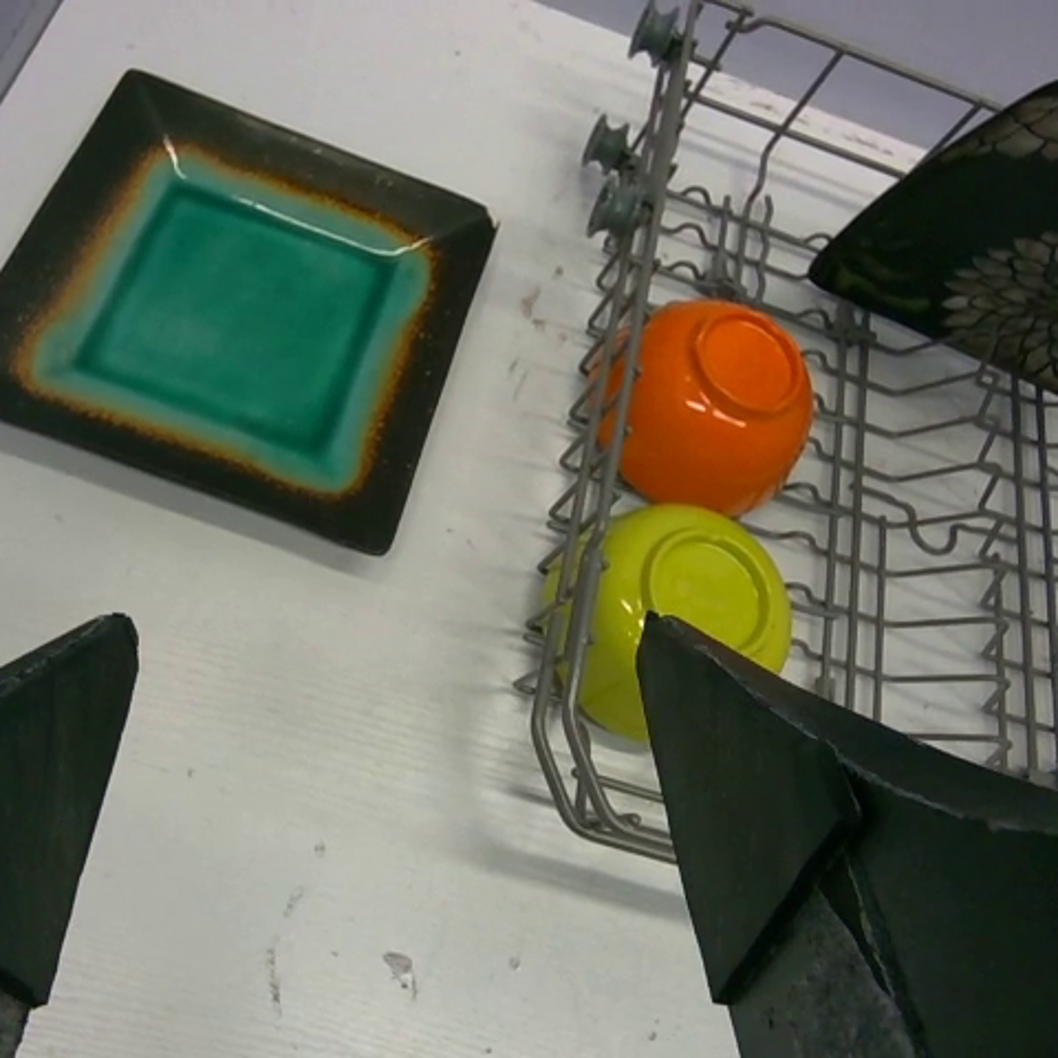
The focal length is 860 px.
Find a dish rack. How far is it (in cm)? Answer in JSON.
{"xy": [937, 530], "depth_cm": 47.0}
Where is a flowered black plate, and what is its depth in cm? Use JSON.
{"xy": [988, 252], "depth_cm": 41.8}
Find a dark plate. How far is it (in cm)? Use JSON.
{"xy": [228, 303], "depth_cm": 41.9}
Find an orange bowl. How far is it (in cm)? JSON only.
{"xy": [724, 395], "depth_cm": 39.1}
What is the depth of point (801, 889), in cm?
8.4
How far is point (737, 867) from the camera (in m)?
0.10
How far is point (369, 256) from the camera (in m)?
0.44
